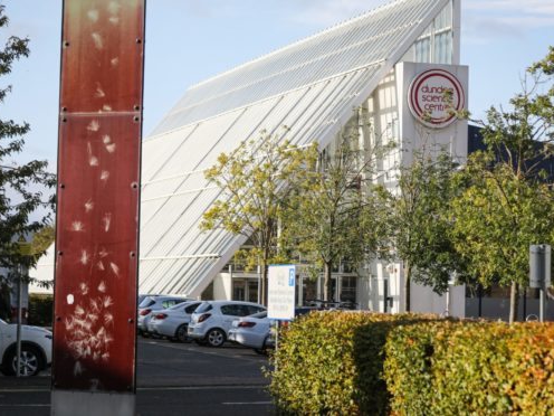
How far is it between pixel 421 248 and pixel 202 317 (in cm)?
822

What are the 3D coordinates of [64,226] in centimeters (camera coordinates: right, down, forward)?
(-124, 11, 731)

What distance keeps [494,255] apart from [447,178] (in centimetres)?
748

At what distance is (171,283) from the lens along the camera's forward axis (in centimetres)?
5808

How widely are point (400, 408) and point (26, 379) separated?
40.8 ft

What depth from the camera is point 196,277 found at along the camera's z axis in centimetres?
5546

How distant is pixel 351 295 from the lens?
60.1m

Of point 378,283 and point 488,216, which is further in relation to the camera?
point 378,283

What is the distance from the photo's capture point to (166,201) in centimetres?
6878

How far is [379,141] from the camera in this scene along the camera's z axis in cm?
4860

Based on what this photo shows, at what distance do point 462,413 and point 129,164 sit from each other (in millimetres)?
3449

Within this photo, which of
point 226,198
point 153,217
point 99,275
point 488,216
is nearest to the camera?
point 99,275

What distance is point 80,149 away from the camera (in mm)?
7279

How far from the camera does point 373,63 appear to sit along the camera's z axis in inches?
2298

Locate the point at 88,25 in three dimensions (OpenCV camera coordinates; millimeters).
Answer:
(-1092, -1059, 7282)

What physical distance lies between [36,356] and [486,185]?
17.6 m

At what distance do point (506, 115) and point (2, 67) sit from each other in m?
15.1

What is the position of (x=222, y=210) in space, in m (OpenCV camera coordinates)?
(-2.10, 0.11, 48.69)

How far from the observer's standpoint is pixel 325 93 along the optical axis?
6010cm

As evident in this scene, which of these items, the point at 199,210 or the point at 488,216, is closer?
the point at 488,216

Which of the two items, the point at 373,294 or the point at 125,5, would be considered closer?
the point at 125,5

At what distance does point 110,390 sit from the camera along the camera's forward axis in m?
7.18

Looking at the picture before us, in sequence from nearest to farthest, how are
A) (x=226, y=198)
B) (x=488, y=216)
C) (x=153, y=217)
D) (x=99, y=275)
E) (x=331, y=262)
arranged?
(x=99, y=275), (x=488, y=216), (x=331, y=262), (x=226, y=198), (x=153, y=217)
